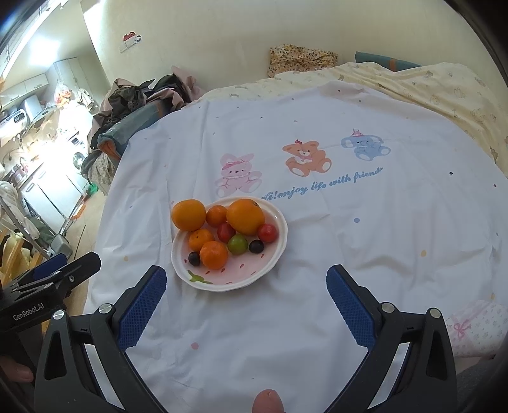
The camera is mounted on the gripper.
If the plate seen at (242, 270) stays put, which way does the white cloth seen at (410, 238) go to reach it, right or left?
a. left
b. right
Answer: a
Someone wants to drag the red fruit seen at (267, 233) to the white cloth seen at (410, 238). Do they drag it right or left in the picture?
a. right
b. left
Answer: a
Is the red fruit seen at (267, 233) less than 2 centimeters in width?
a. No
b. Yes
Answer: a
